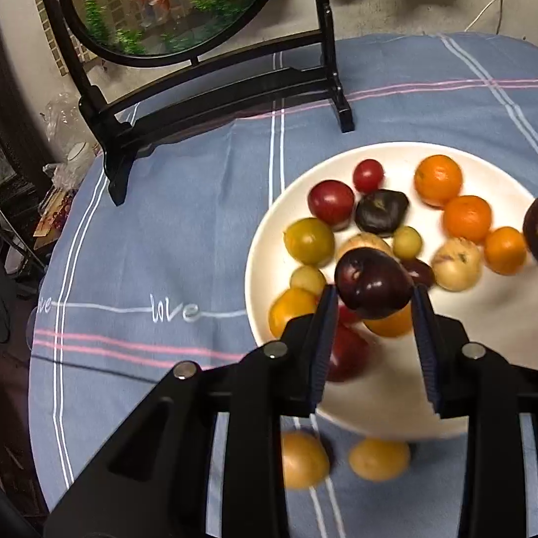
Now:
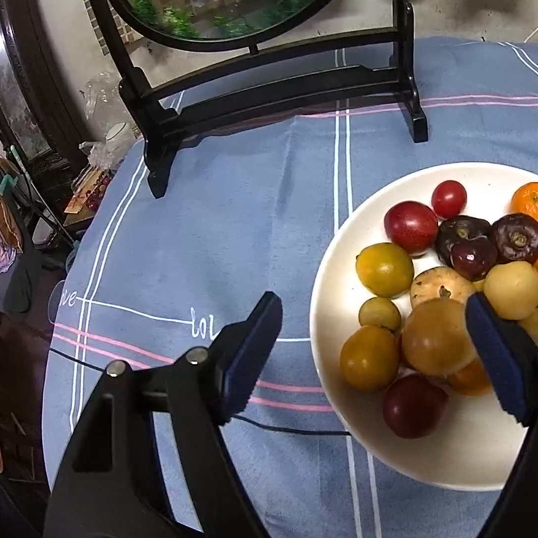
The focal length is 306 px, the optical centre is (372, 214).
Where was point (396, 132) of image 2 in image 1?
[325, 125]
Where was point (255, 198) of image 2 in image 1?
[201, 194]
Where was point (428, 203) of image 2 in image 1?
[348, 181]
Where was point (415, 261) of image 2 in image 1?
[337, 233]
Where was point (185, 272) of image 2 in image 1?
[145, 265]
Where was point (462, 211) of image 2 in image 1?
[380, 186]
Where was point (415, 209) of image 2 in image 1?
[333, 186]
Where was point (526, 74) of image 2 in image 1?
[452, 61]
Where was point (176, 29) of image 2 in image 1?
[127, 48]
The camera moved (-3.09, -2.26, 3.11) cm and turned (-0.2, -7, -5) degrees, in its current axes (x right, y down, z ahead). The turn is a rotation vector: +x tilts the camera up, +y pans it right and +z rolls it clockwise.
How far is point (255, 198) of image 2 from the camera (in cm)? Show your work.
In image 1: (201, 194)
Lens distortion: too large to triangulate
Depth ≈ 29.4 cm
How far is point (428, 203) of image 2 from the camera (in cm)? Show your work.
In image 1: (348, 181)
Lens distortion: small
Without the rotation = (348, 181) rotated by (0.2, 7, 5) degrees = (388, 180)
Shift in x = 388 − 428 = -40 px
Pixels from centre = 388 − 372 = 16 px
Depth = (focal length × move right − pixels from centre × move ahead) / shift = (306 × (-3.09) − 16 × 3.11) / (-40) = (-945.54 − 49.76) / (-40) = -995.3 / (-40) = 24.9 cm
